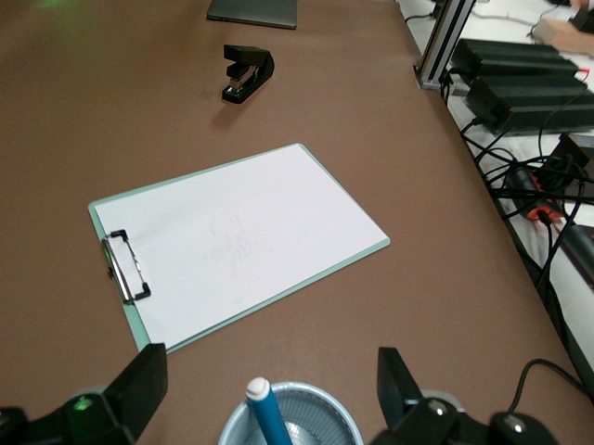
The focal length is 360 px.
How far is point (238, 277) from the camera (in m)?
0.39
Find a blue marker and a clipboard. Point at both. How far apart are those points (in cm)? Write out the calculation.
Blue marker: pixel (261, 398), depth ≈ 16.7 cm
Clipboard: pixel (211, 245), depth ≈ 41.6 cm
Difference in the image plane ≈ 10.2 cm
Depth difference = 41.6 - 16.7 = 24.9 cm
Distance = √(difference in the image plane² + depth difference²) = √(10.2² + 24.9²) = 26.9 cm
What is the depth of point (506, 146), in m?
0.65
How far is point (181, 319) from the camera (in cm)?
35.3
